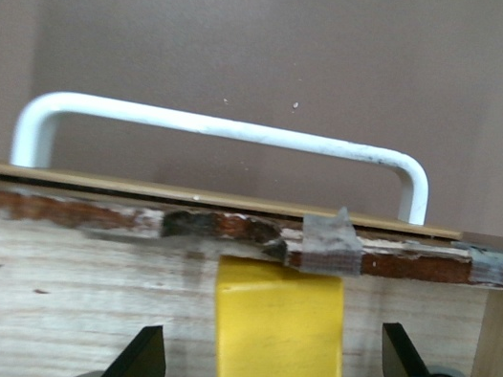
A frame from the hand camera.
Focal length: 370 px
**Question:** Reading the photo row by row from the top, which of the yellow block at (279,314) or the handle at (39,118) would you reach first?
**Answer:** the handle

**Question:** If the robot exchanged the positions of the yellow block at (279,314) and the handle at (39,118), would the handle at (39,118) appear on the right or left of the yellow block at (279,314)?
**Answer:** right

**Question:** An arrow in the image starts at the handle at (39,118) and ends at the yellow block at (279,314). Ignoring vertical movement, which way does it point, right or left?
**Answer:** right

